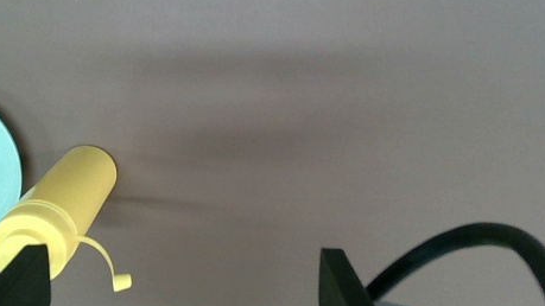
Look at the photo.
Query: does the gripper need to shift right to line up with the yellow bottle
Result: No
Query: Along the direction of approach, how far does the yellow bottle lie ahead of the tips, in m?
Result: 0.19 m
